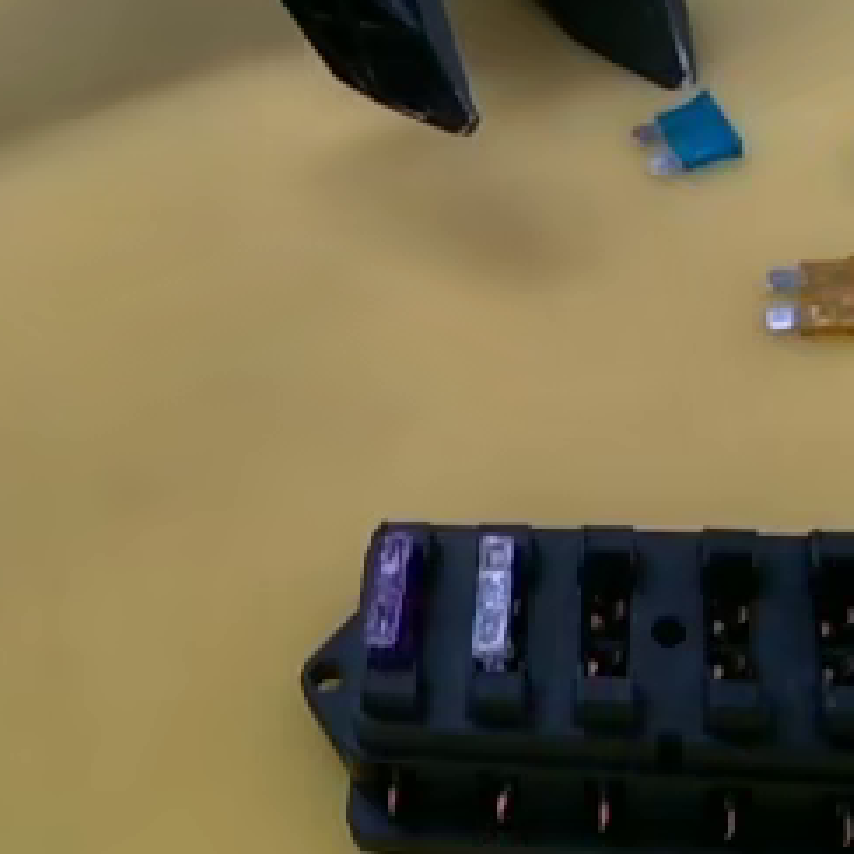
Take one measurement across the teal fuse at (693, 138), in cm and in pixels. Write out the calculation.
Actual size ≈ 1.9 cm
Endpoints: (649, 163), (728, 119)
Size in pixels = sqrt((728 - 649)^2 + (163 - 119)^2) = 90 px
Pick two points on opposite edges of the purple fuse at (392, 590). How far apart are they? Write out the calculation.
Actual size ≈ 2.1 cm
Endpoints: (386, 667), (398, 531)
Size in pixels = sqrt((398 - 386)^2 + (667 - 531)^2) = 137 px
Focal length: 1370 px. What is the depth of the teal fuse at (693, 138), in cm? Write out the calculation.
Distance from the camera = focal length * actual size / size in pixels = 1370 * 1.9 / 90 = 28.9 cm
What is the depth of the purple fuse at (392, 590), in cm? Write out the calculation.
Distance from the camera = focal length * actual size / size in pixels = 1370 * 2.1 / 137 = 21.0 cm
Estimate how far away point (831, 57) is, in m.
0.287
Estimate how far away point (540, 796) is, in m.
0.196
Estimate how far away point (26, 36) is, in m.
0.354
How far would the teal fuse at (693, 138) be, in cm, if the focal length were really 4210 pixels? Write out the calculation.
Distance from the camera = focal length * actual size / size in pixels = 4210 * 1.9 / 90 = 88.9 cm
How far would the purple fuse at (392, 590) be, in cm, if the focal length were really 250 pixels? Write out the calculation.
Distance from the camera = focal length * actual size / size in pixels = 250 * 2.1 / 137 = 3.8 cm
